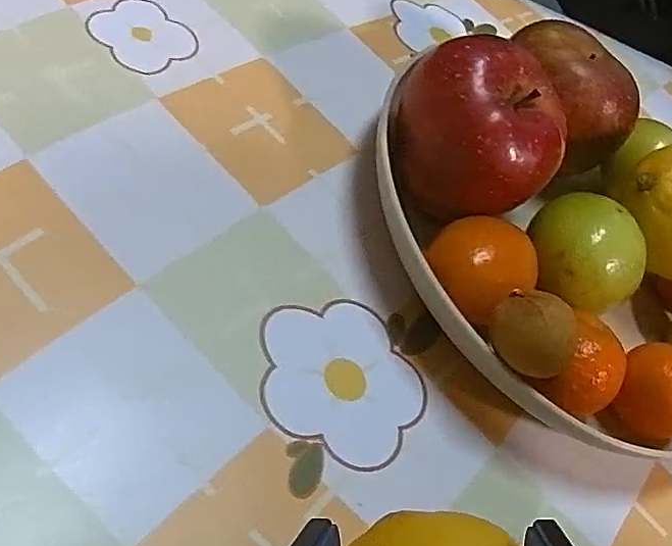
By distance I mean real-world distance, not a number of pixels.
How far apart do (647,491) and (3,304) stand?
232 mm

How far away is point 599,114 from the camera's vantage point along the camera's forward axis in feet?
0.941

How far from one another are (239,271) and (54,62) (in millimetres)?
101

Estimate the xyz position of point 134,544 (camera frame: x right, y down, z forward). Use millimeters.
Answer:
(-51, 66, 176)

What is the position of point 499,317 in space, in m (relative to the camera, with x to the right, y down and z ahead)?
(0.048, 0.013, 0.224)

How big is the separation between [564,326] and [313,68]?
15.2cm

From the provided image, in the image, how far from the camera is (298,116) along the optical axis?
0.285 meters

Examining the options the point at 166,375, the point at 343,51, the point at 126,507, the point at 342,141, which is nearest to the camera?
the point at 126,507

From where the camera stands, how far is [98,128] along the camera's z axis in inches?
9.44

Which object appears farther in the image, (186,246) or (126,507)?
(186,246)

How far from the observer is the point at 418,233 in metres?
0.265

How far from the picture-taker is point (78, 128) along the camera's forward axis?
23.6 centimetres

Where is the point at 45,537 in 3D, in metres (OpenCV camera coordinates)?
(-0.072, 0.061, 0.167)

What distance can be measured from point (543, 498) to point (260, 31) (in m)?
0.211

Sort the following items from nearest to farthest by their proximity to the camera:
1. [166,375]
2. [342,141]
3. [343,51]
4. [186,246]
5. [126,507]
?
1. [126,507]
2. [166,375]
3. [186,246]
4. [342,141]
5. [343,51]

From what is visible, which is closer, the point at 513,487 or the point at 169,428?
the point at 169,428

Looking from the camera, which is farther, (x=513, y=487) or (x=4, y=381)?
(x=513, y=487)

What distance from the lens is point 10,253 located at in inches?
7.98

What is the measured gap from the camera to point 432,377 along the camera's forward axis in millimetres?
247

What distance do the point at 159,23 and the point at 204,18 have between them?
0.021 metres

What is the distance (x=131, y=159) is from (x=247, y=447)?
0.100 m

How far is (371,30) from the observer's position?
0.340 m

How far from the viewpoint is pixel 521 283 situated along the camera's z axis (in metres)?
0.241
